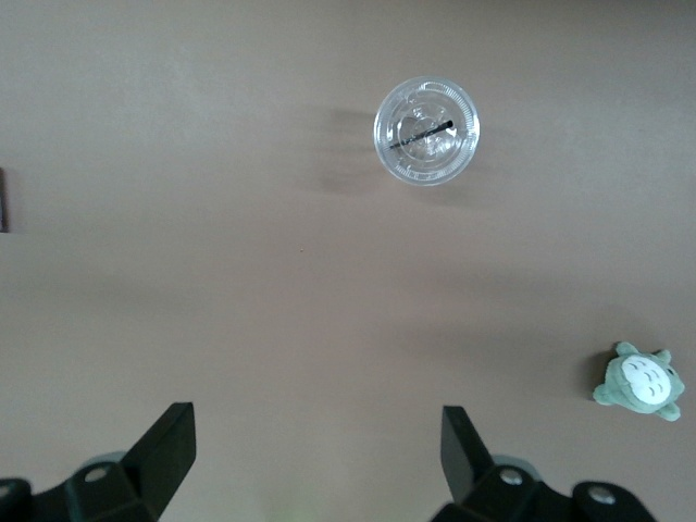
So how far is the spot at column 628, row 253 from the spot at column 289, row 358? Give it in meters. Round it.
approx. 0.48 m
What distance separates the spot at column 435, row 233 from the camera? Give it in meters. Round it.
approx. 0.55 m
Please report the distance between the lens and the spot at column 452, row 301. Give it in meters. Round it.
approx. 0.57 m
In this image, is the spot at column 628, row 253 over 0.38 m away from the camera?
yes
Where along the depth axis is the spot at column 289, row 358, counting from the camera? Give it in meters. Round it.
approx. 0.59 m
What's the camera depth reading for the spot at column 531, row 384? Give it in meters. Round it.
approx. 0.60 m
